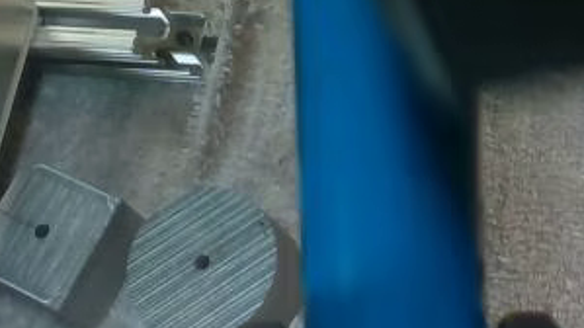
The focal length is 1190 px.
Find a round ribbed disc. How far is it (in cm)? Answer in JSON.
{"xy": [202, 264], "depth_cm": 36.6}
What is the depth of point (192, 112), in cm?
41.9
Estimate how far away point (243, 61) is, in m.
0.425
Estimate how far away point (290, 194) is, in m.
0.400
